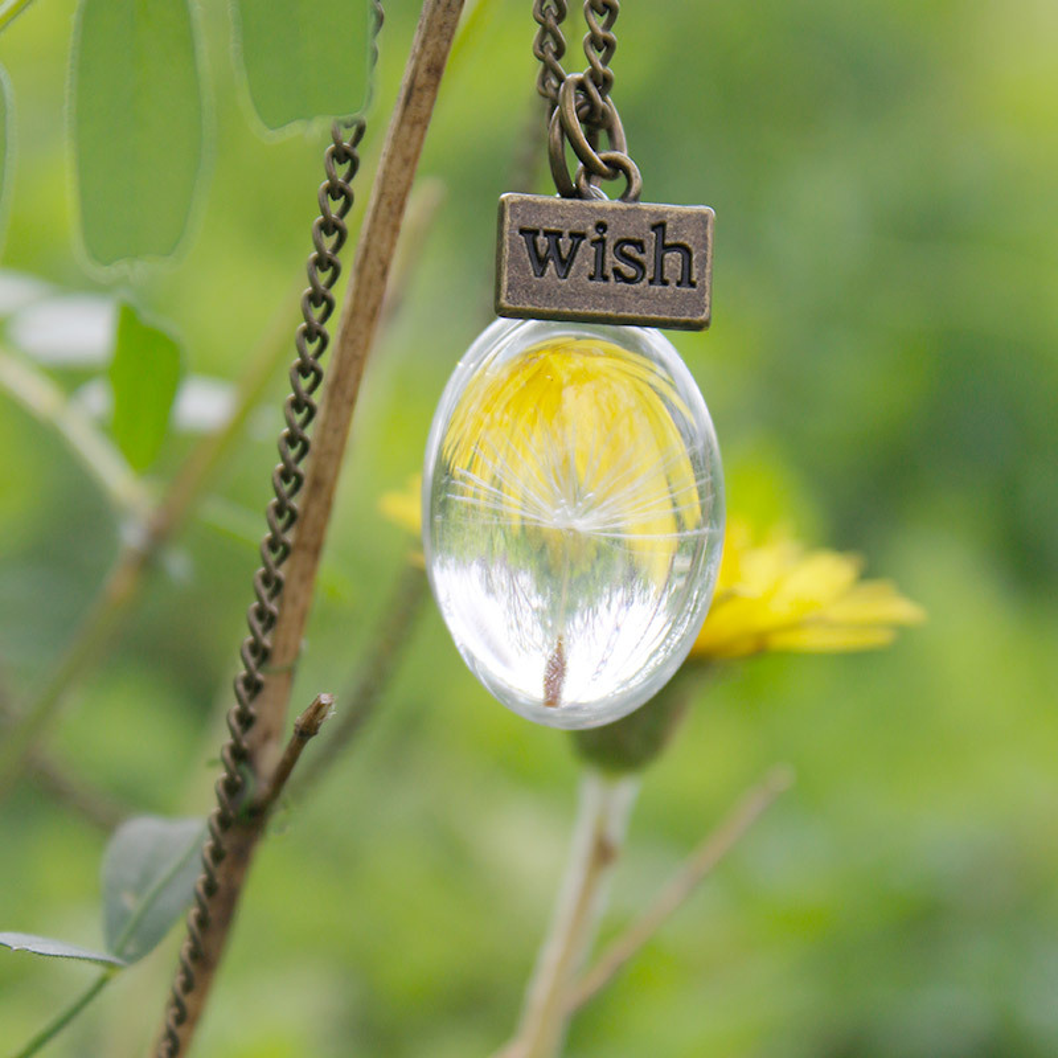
Relative to the camera, the green leaf @ x=142, y=386 sits at a depth of 14.3 cm.
When the bronze rectangular tag and the yellow dandelion flower @ x=796, y=602 are compared by distance to the camera, the closer is the bronze rectangular tag.
The camera's distance to the clear resin pendant @ x=570, y=515 comes out to 11.5 cm.
Relative to the camera, pixel x=689, y=683 sits at a depth of 14.7 cm.
Relative to the camera, pixel x=314, y=29 sits at a depth of 11.0 cm.
